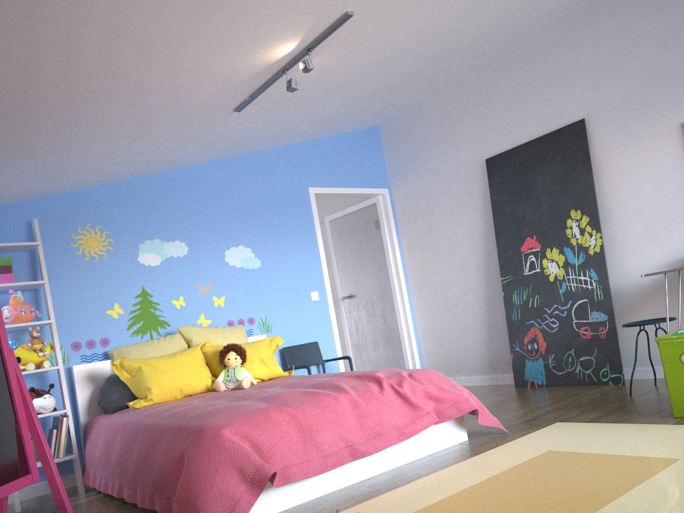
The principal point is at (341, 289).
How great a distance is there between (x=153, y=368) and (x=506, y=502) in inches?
99.0

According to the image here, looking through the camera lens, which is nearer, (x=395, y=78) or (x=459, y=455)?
(x=459, y=455)

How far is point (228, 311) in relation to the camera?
495 centimetres

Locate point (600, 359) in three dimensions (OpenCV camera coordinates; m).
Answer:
(1.92, 0.52, 4.41)

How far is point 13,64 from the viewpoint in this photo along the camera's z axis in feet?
7.20

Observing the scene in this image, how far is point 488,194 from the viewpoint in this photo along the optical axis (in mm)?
5320

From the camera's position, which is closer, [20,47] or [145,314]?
[20,47]

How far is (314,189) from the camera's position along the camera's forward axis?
569 cm

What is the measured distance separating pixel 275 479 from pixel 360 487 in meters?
0.46

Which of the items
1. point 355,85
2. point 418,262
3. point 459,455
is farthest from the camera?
point 418,262

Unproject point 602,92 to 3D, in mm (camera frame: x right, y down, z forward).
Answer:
(1947, -1471, 4427)

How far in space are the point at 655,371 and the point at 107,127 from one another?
4007 mm

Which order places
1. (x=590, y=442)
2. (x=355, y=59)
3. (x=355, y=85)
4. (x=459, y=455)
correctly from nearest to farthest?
1. (x=590, y=442)
2. (x=459, y=455)
3. (x=355, y=59)
4. (x=355, y=85)

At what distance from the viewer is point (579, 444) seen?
282cm

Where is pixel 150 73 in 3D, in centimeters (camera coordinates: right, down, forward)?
(-89, -100, 274)

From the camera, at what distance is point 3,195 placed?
3.82 m

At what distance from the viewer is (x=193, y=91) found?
3185 mm

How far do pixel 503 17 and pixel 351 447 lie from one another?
300cm

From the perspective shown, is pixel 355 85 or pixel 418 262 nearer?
pixel 355 85

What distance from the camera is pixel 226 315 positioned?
16.2 ft

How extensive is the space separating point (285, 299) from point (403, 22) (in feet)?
8.79

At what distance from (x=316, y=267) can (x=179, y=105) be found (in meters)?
2.47

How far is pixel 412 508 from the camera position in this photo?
2.30 meters
